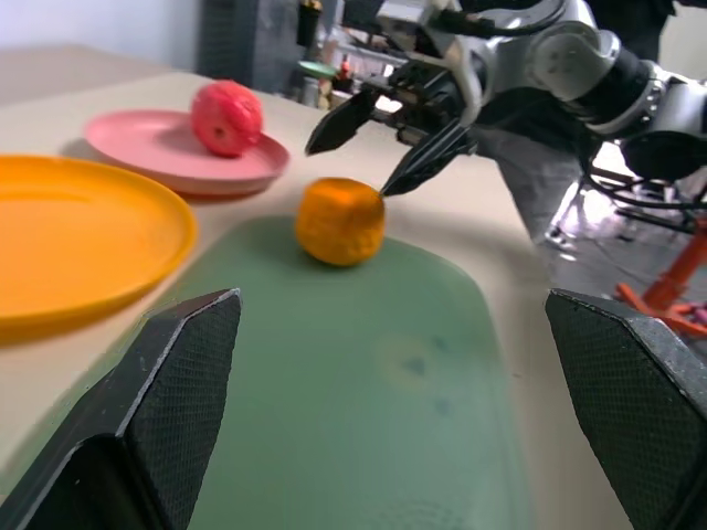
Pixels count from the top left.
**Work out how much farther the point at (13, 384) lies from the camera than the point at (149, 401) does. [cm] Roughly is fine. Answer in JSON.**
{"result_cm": 13}

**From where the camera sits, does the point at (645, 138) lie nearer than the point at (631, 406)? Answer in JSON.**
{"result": false}

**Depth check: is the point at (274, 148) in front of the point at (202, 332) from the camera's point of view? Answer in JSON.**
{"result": false}

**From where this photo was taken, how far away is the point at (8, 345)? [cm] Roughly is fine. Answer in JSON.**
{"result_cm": 21}

